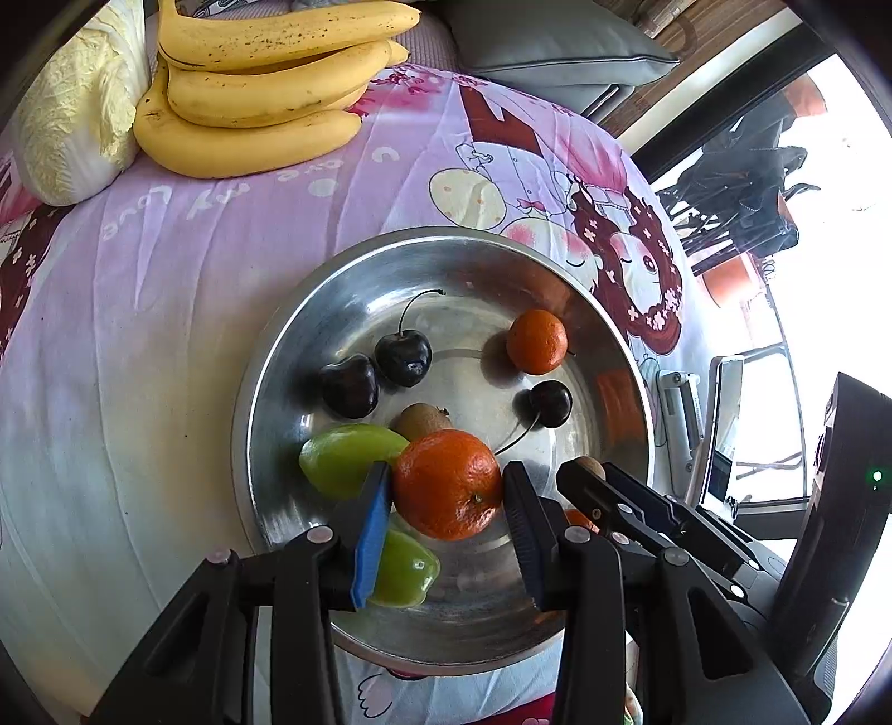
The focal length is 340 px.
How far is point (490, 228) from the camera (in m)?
0.213
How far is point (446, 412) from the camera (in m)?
0.181
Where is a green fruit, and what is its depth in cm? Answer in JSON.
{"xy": [346, 460], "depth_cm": 13.0}
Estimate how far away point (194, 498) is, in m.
0.123
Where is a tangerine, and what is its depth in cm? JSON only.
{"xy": [447, 484], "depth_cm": 10.3}
